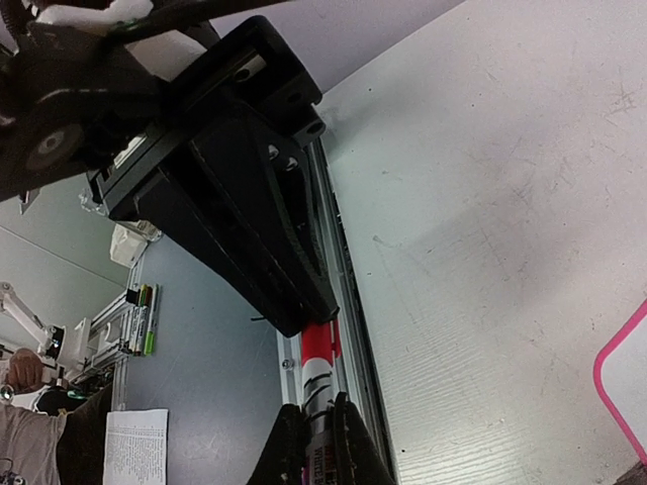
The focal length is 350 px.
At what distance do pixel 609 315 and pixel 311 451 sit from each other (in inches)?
9.48

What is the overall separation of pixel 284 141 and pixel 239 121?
0.121 feet

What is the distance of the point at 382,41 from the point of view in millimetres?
523

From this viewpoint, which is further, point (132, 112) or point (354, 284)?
point (354, 284)

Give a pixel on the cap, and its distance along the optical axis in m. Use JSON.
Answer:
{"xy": [317, 350], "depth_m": 0.113}

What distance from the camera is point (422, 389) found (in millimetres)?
262

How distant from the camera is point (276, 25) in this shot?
492mm

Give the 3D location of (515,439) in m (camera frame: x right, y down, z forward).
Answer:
(0.144, 0.142, 0.196)

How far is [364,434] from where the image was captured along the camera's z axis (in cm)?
7.3

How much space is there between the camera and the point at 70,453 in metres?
0.682

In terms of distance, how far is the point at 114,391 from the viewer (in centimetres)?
61.4

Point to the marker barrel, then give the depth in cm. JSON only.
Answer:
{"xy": [324, 389], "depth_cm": 9.6}

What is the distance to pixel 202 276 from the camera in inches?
21.63

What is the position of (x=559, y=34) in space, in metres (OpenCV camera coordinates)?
(0.302, -0.258, 0.304)

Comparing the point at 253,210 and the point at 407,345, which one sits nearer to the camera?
the point at 253,210

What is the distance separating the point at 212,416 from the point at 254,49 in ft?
1.381

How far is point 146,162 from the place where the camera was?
0.376 ft

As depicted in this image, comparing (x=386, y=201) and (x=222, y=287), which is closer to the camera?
(x=386, y=201)

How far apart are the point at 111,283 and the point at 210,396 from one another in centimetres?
158.7
